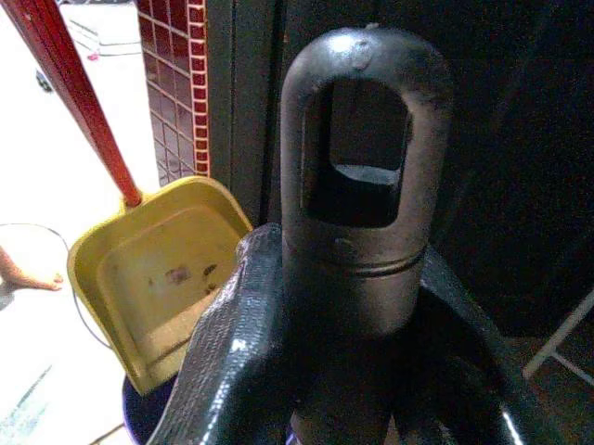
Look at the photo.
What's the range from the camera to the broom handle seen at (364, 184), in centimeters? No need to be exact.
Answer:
Approximately 6 centimeters
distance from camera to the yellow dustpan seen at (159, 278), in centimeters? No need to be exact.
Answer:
Approximately 61 centimeters
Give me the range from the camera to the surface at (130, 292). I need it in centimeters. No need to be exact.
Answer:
Approximately 60 centimeters
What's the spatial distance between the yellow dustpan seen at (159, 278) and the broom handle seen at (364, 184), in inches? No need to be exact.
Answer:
Approximately 24 inches
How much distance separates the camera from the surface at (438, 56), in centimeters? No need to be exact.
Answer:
Approximately 6 centimeters
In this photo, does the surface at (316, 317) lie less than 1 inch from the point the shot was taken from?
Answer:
No
